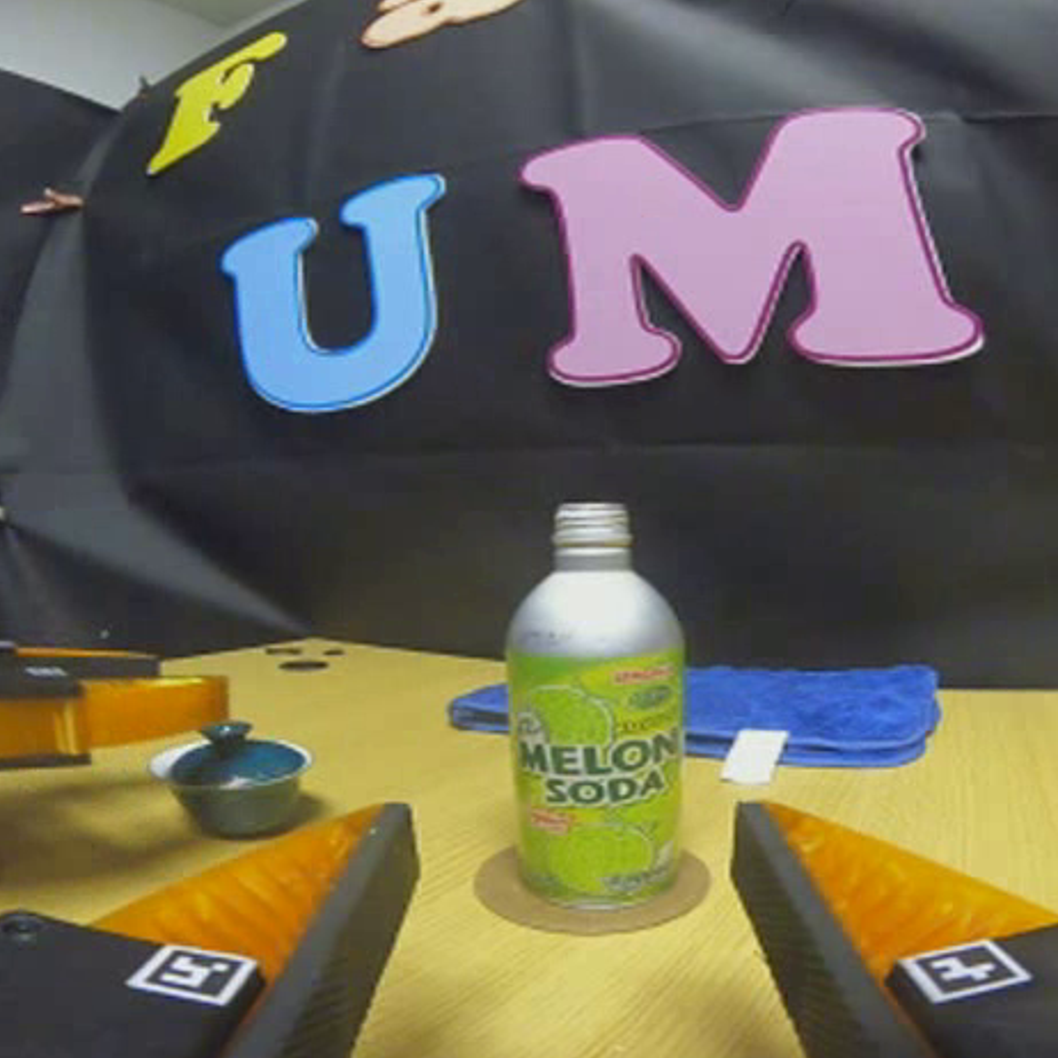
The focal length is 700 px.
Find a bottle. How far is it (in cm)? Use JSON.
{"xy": [594, 635], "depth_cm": 23.0}
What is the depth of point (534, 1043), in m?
0.15
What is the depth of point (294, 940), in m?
0.09
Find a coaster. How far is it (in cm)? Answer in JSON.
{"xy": [582, 921], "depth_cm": 22.5}
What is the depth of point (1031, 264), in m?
0.40
